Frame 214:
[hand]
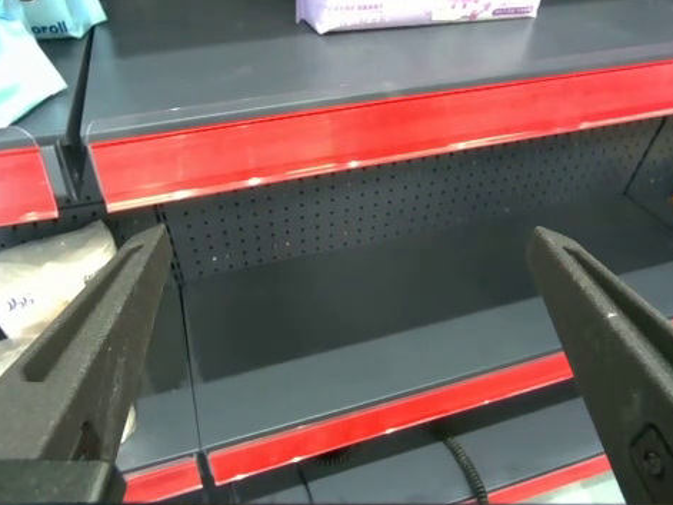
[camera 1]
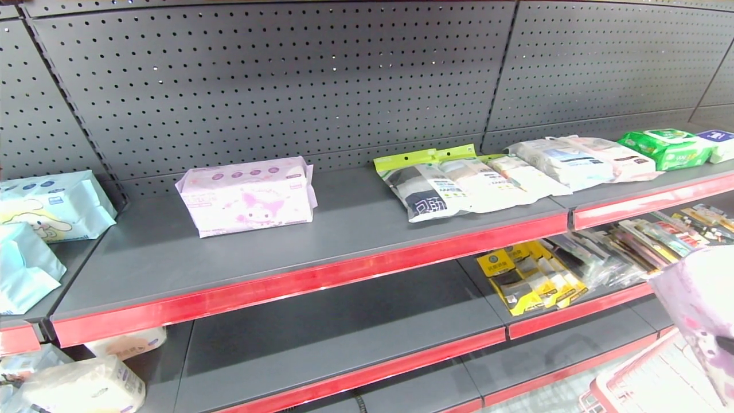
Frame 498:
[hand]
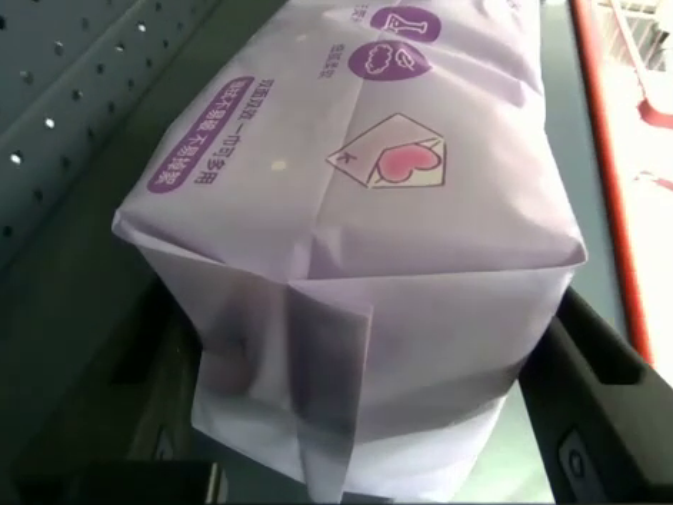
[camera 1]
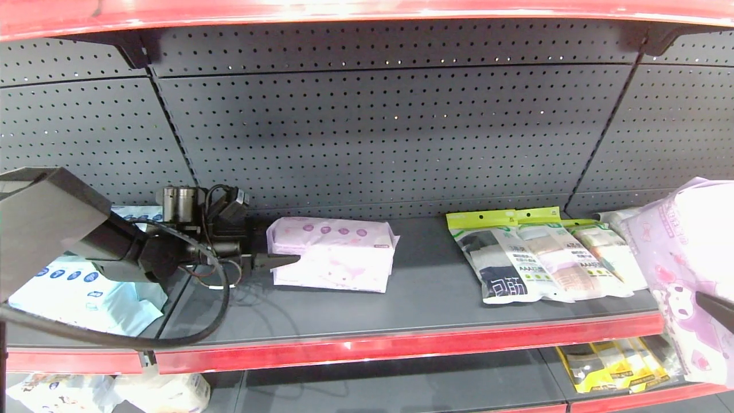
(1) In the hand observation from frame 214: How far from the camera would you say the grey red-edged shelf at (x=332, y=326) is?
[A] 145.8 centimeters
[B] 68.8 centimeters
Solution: [B]
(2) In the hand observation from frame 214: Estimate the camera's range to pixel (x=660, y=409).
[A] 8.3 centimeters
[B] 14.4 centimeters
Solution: [A]
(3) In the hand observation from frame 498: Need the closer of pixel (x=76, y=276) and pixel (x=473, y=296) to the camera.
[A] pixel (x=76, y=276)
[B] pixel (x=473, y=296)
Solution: [B]
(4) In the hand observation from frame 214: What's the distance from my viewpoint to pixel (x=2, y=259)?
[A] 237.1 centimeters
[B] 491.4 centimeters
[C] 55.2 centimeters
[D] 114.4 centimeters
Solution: [C]
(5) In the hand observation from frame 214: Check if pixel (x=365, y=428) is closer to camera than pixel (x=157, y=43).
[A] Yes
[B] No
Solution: [B]
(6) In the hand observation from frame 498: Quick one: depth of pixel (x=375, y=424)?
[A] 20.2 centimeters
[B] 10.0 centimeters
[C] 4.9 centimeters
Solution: [B]
